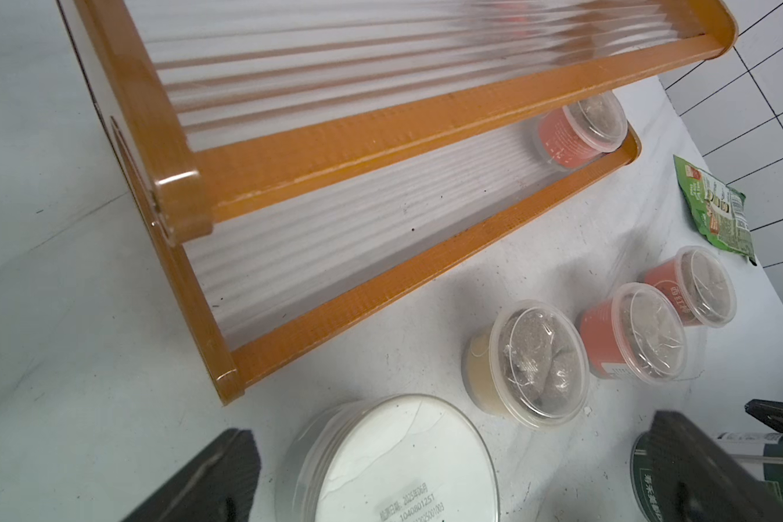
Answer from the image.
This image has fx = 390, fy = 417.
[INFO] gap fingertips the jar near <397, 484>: 8.5 cm
